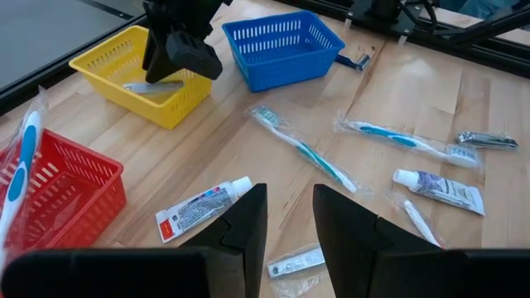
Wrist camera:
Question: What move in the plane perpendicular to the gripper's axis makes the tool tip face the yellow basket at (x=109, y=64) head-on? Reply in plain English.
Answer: To point right at the yellow basket, I need to shift 23.0 centimetres left and 4.3 centimetres up.

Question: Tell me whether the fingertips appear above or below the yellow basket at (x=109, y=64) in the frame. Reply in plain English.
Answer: In the frame, the fingertips are below the yellow basket at (x=109, y=64).

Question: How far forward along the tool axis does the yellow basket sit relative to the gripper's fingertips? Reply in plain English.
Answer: Depth-wise, along the approach, the yellow basket lies in front of the fingers by 29.0 centimetres.

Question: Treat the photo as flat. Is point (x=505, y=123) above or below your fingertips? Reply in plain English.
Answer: In the photo, point (x=505, y=123) is above the fingertips.

